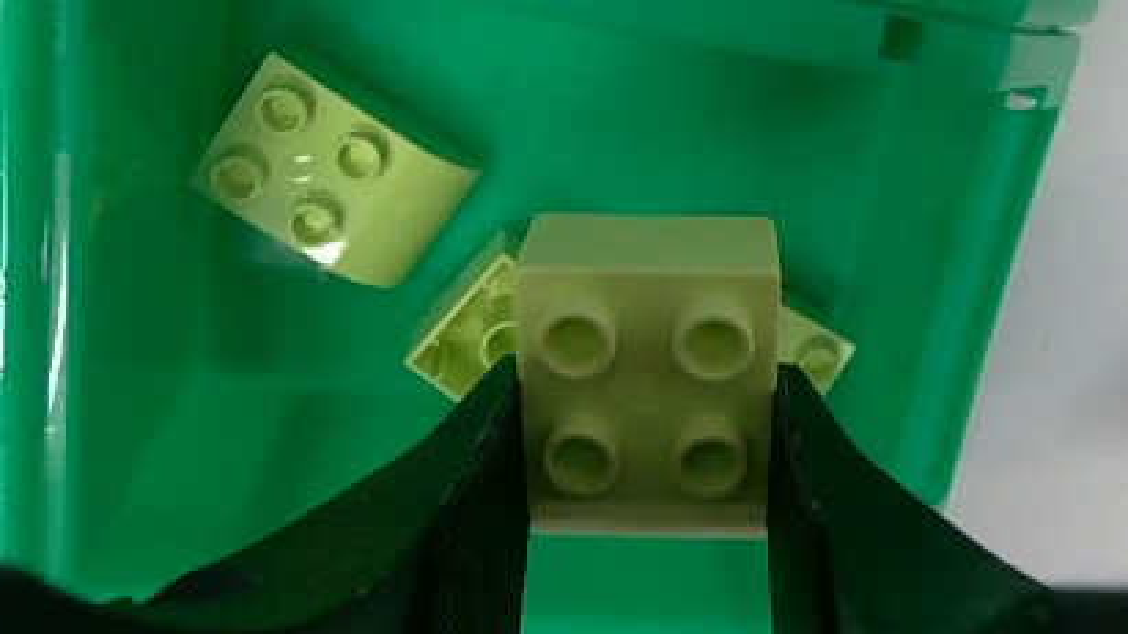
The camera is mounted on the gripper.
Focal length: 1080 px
The yellow-green lego at (643, 311) — depth, in cm?
Answer:
12.6 centimetres
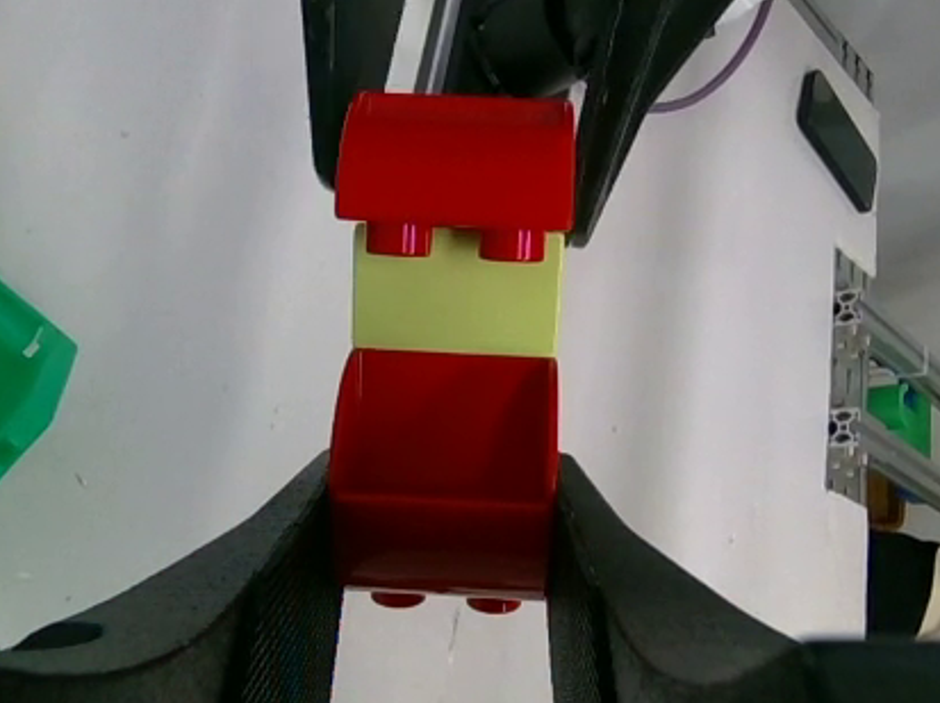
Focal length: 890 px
The red lego at (442, 469) — depth, in cm?
Answer:
12.3 centimetres
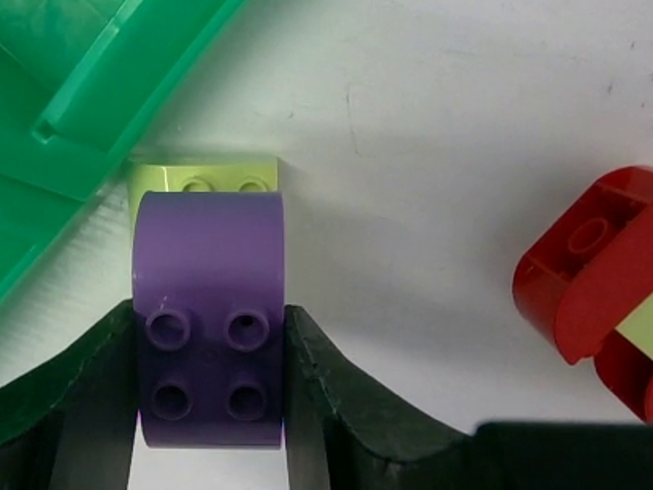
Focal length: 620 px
The yellow lego at (178, 175) — depth, in cm?
Answer:
19.7 centimetres
